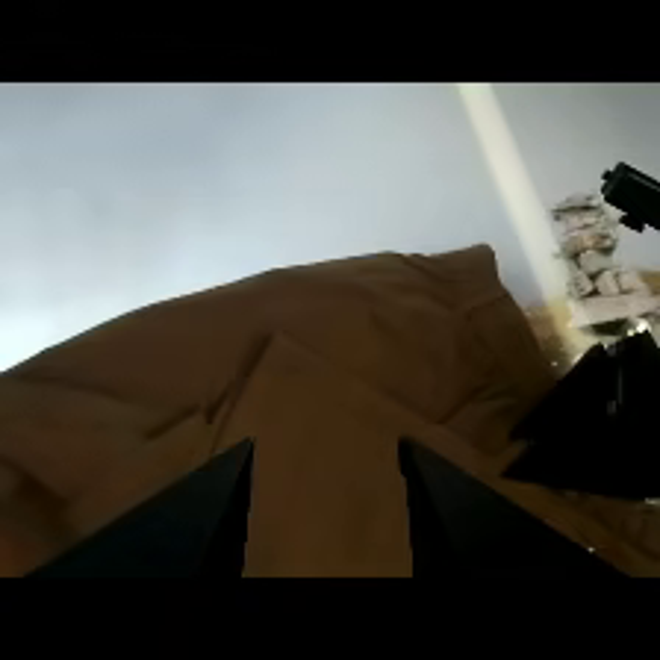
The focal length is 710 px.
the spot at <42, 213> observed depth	0.462 m
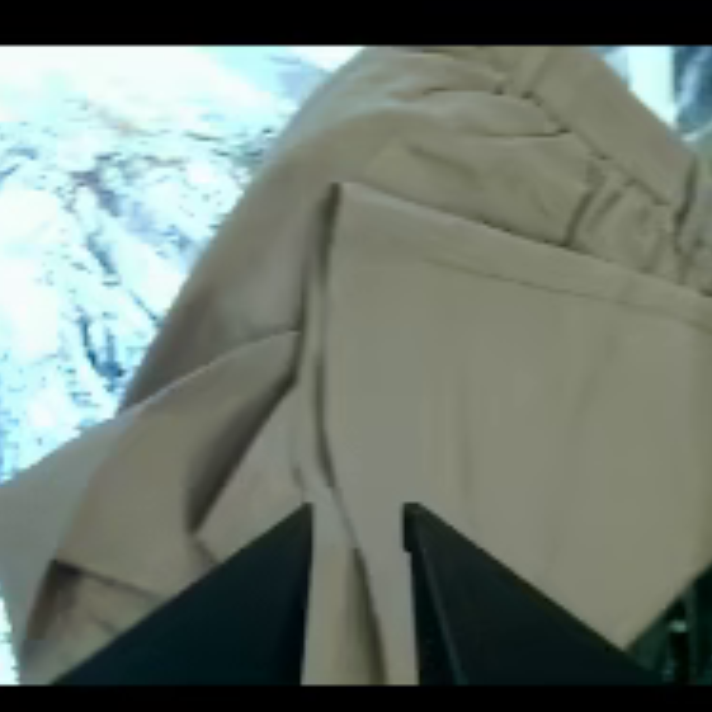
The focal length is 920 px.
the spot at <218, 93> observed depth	0.405 m
